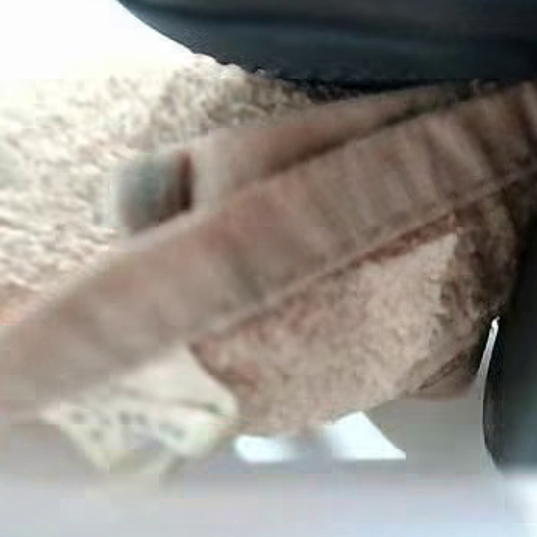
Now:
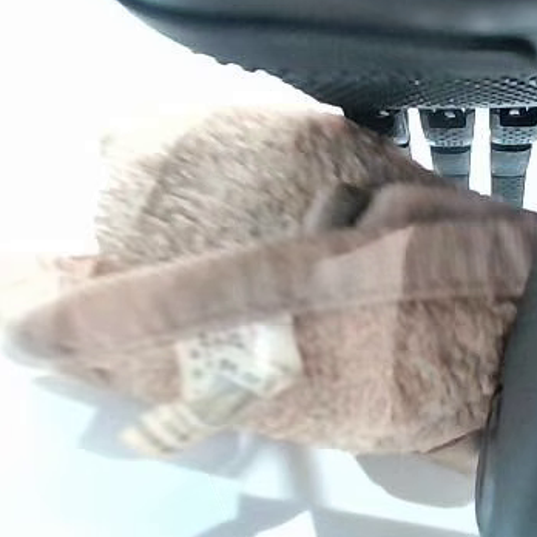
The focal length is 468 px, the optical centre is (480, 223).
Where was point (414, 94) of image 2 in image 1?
on the gripper
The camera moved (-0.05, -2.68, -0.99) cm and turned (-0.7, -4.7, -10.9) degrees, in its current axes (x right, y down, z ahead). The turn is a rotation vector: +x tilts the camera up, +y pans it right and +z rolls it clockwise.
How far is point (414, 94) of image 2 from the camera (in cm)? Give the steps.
Match in image 1: it moves with the camera, so can't triangulate
Depth by eye ≈ 8.1 cm
